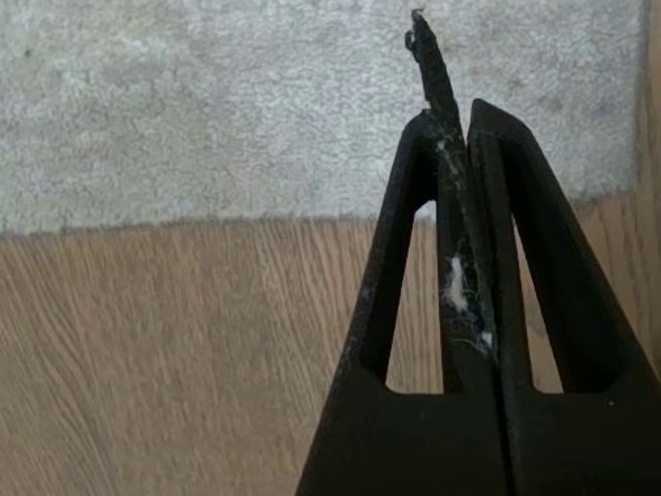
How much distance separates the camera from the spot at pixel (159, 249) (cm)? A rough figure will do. 53 cm
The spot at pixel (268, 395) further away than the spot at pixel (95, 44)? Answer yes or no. yes
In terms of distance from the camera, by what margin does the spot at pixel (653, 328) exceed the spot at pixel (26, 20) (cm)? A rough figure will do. 8 cm
